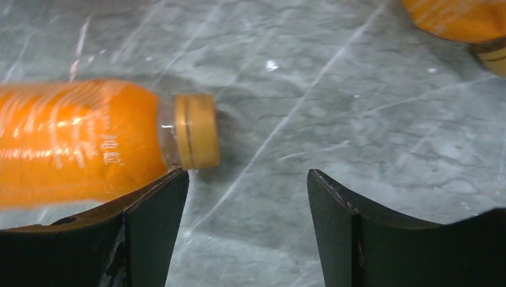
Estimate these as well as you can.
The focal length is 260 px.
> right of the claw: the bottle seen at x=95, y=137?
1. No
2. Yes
1
